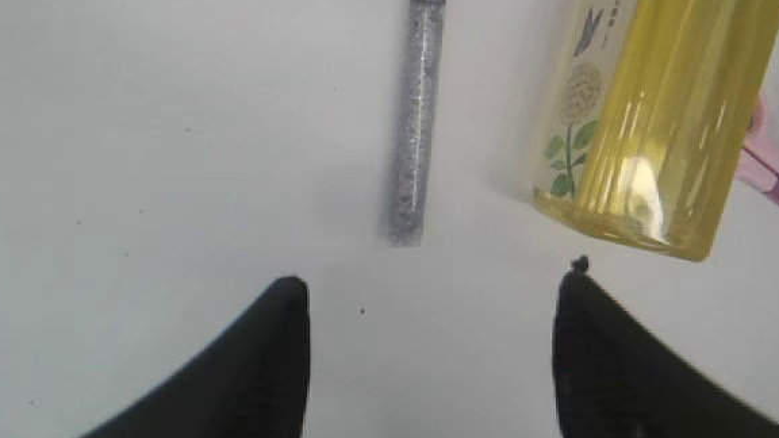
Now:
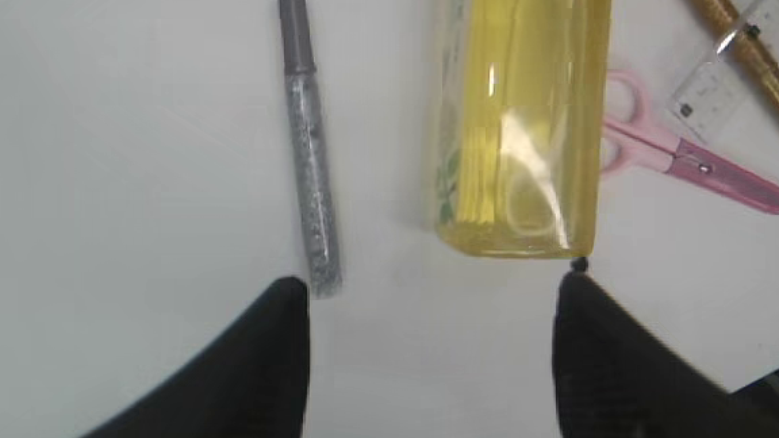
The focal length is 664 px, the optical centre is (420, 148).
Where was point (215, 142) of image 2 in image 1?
[323, 60]
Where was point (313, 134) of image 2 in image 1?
[428, 71]
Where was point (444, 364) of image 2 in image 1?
[502, 342]
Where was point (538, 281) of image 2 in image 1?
[614, 277]
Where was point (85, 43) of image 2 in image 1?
out of view
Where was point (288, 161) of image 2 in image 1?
[393, 97]
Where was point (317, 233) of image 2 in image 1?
[410, 177]
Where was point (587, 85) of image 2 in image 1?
[745, 82]
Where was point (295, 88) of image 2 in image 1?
[420, 19]
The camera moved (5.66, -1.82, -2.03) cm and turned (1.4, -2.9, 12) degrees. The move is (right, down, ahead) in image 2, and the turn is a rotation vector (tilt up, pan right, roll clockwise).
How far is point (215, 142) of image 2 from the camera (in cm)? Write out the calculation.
In image 1: (323, 60)
Lens distortion: small
Without the rotation = (323, 60) rotated by (-1.4, 2.9, -12) degrees = (343, 95)
Parallax in x = 343 - 215 = 128 px
Pixels from centre = 343 - 420 = -77 px
Depth = (focal length * move right - pixels from centre * move ahead) / parallax = (664 * 5.66 - (-77) * (-2.03)) / 128 = (3758.24 - 156.31) / 128 = 3601.93 / 128 = 28.1 cm
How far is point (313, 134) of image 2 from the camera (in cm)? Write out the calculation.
In image 1: (428, 71)
Lens distortion: small
Without the rotation = (428, 71) rotated by (-1.4, 2.9, -12) degrees = (447, 84)
Parallax in x = 447 - 313 = 134 px
Pixels from centre = 447 - 420 = 27 px
Depth = (focal length * move right - pixels from centre * move ahead) / parallax = (664 * 5.66 - 27 * (-2.03)) / 134 = (3758.24 - (-54.81)) / 134 = 3813.05 / 134 = 28.5 cm
